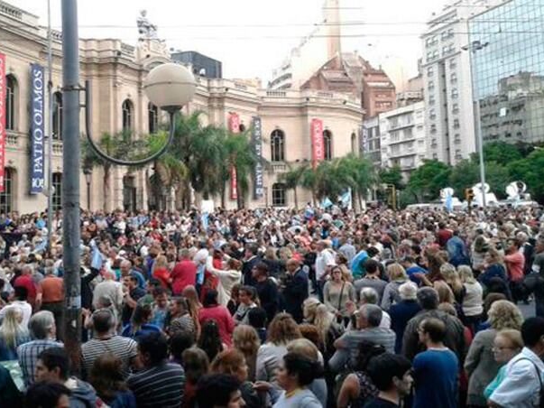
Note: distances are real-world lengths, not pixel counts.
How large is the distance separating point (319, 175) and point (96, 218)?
29.3 m

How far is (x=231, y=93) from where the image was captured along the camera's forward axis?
5317 cm

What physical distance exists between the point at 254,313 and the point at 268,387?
6.38 ft

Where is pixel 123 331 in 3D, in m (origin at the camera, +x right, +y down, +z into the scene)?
(-1.82, 1.56, 7.61)

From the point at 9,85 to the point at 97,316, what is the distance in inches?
1303

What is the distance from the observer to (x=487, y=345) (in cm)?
555

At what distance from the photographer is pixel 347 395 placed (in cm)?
470

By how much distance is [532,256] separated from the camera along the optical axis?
13.8 m

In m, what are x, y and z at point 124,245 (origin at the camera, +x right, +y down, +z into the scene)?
(-4.26, 1.21, 18.00)

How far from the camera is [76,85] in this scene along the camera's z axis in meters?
6.27

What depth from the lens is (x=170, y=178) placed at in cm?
3584

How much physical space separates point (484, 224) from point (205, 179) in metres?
22.2

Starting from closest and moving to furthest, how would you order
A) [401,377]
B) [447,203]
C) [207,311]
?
[401,377], [207,311], [447,203]

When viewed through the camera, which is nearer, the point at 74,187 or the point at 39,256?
the point at 74,187

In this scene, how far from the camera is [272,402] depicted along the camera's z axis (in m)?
4.99

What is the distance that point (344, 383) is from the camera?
15.8ft

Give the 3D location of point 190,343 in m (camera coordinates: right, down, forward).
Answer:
(-0.72, 1.23, 5.52)

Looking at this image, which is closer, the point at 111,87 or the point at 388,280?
the point at 388,280

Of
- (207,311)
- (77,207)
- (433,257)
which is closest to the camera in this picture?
(77,207)

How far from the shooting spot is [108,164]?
36448 millimetres

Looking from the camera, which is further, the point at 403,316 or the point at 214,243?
the point at 214,243

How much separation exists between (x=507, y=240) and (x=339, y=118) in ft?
165

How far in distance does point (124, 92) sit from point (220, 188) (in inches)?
384
